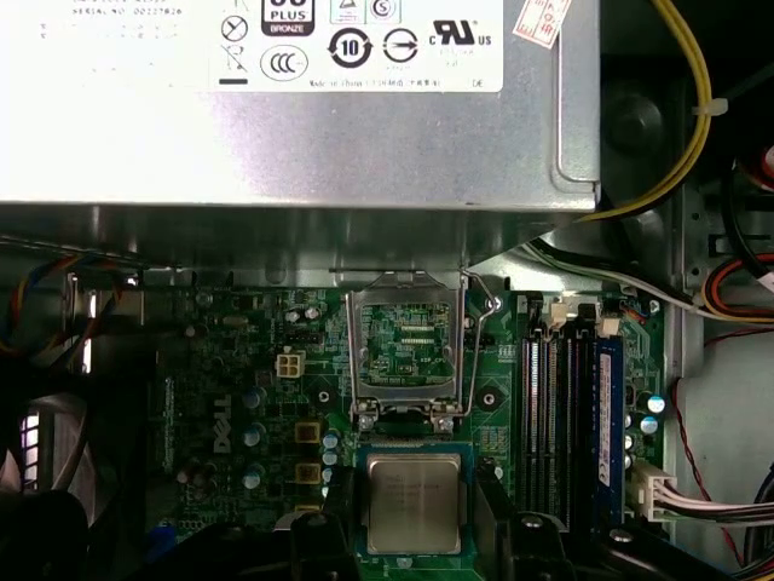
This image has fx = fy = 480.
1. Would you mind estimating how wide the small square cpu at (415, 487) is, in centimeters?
Approximately 2.8 cm.
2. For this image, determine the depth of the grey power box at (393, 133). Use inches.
Approximately 3.1 in.
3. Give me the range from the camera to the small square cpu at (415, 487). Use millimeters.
Approximately 151 mm.
